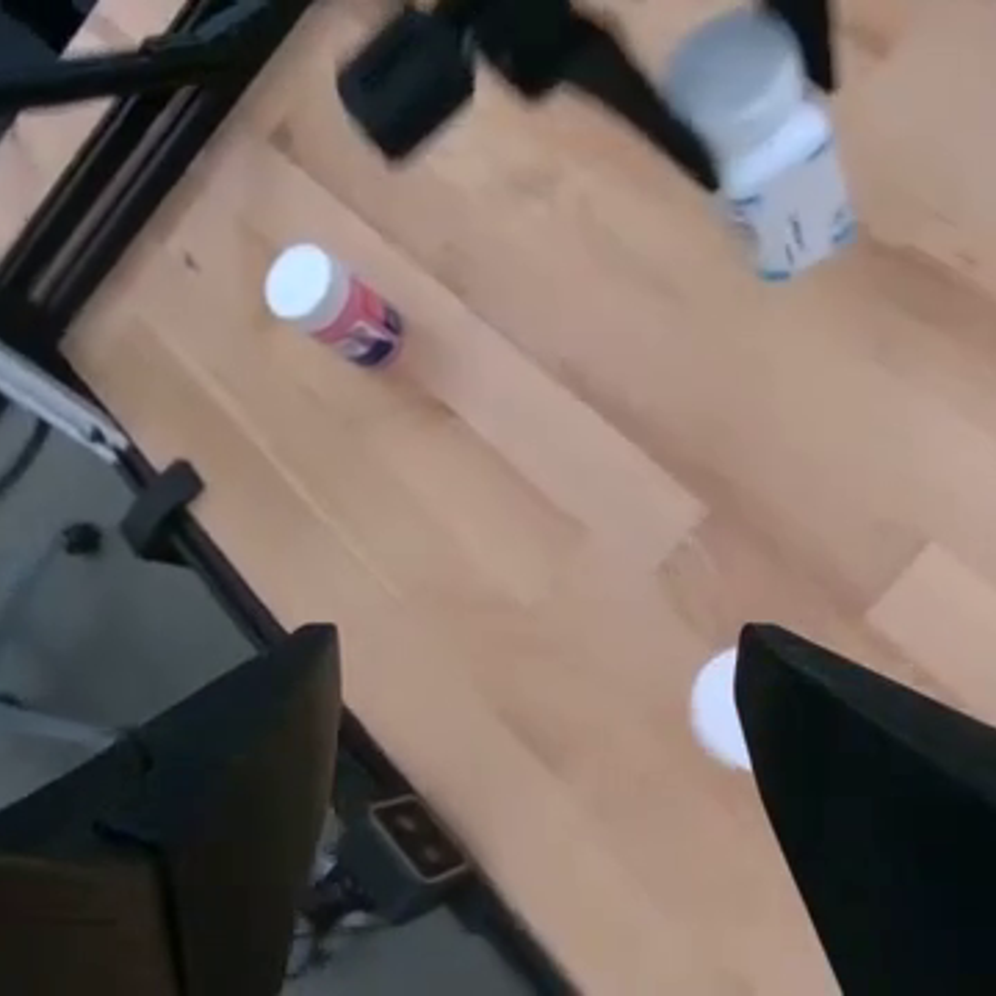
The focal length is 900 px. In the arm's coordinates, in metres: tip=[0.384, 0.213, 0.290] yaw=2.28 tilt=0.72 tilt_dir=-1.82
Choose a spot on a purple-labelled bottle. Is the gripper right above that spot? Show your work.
Purple-labelled bottle: at (325, 305)
Spot straight below the gripper: (817, 683)
Offset right in the image ≈ -0.201 m
Offset up in the image ≈ 0.178 m
Image right, in the arm's axes = (cos(yaw), sin(yaw)) = (cos(2.28), sin(2.28)) = (-0.651, 0.759)
Image up, in the arm's axes = (-sin(yaw), cos(yaw)) = (-0.759, -0.651)
Move = offset right × image right + offset up × image up = -0.201 × (-0.651, 0.759) + 0.178 × (-0.759, -0.651) = (-0.004, -0.268) m
Goal = tip + move = (0.384, 0.213) + (-0.004, -0.268) = (0.380, -0.055) m
Length of the move = √((-0.004)² + (-0.268)²) = 0.268 m
Lined up (within 0.02 m)? 0.268 ≥ 0.02, so no
